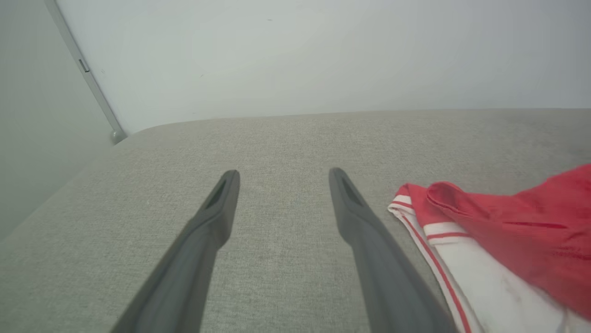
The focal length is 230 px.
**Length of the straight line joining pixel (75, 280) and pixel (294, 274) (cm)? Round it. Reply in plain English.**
The estimated distance from pixel (294, 274) to pixel (75, 280) is 20cm.

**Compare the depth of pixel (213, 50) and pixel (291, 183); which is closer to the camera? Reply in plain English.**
Between pixel (291, 183) and pixel (213, 50), the nearer to the camera turns out to be pixel (291, 183).

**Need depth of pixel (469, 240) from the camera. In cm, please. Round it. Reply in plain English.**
Along the camera's viewing axis, pixel (469, 240) is 18cm out.

